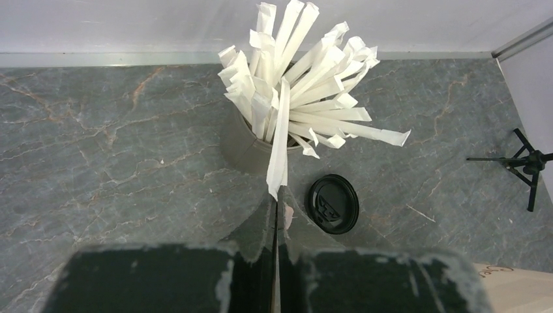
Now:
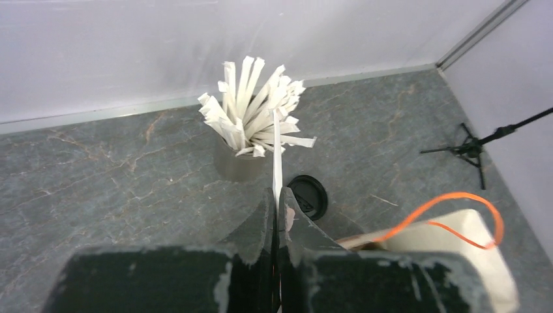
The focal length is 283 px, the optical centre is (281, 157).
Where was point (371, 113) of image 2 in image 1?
[416, 104]
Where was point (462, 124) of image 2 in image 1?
[516, 130]
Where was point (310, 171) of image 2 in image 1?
[338, 169]
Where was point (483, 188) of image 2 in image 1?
[530, 210]
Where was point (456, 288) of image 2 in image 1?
on the gripper
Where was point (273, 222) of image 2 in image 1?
on the gripper
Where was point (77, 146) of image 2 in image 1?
[34, 100]
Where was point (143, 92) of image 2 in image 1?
[134, 36]
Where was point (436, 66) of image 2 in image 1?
[492, 55]
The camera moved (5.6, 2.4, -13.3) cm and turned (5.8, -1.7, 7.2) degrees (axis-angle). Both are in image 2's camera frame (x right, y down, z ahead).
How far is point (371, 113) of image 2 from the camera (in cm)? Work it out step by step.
Same point in image 1: (416, 104)
Lens distortion: small
With the camera's turn undone = (416, 104) rotated by (-5.8, 1.7, -7.2) degrees = (418, 116)
Disparity in x = 418 − 371 = 47 px
Pixels from centre = 418 − 281 = 137 px
Depth = (focal length × move right − pixels from centre × move ahead) ÷ disparity = (283 × 5.6 − 137 × (-13.3)) ÷ 47 = (1584.8 − (-1822.1)) ÷ 47 = 3406.9 ÷ 47 = 72.5 cm
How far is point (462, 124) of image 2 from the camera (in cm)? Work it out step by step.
Same point in image 1: (516, 130)
Lens distortion: small
With the camera's turn undone = (516, 130) rotated by (-5.8, 1.7, -7.2) degrees = (525, 128)
Disparity in x = 525 − 462 = 63 px
Pixels from centre = 525 − 281 = 244 px
Depth = (focal length × move right − pixels from centre × move ahead) ÷ disparity = (283 × 5.6 − 244 × (-13.3)) ÷ 63 = (1584.8 − (-3245.2)) ÷ 63 = 4830 ÷ 63 = 76.7 cm
